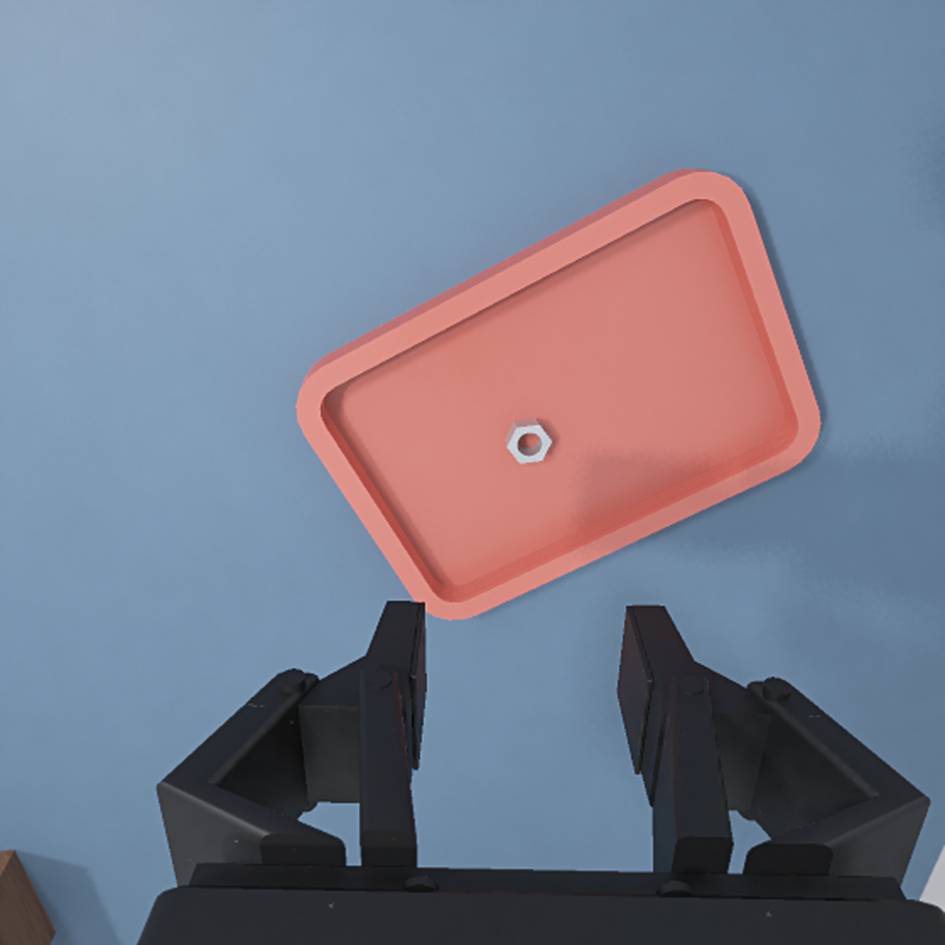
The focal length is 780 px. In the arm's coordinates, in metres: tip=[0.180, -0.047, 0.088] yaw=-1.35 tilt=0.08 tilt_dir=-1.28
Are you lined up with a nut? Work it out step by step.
Nut: at (534, 451)
Going straight down, the gripper lands at: (483, 449)
Error right in the picture: about 0.017 m
Error up in the picture: about 0.001 m
Picture right, in the arm's axes = (cos(yaw), sin(yaw)) = (cos(-1.35), sin(-1.35)) = (0.219, -0.976)
Picture up, in the arm's axes = (-sin(yaw), cos(yaw)) = (0.976, 0.219)
Move = error right * picture right + error up * picture up = 0.017 * (0.219, -0.976) + 0.001 * (0.976, 0.219) = (0.005, -0.016) m
Goal = tip + move = (0.180, -0.047) + (0.005, -0.016) = (0.185, -0.063) m
Distance to move = sqrt(0.005^2 + (-0.016)^2) = 0.017 m
Lined up (within 0.02 m)? 0.017 < 0.02, so yes
